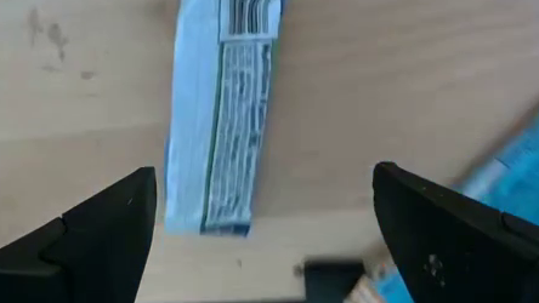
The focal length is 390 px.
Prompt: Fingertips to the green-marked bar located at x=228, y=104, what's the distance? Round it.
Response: roughly 0.03 m

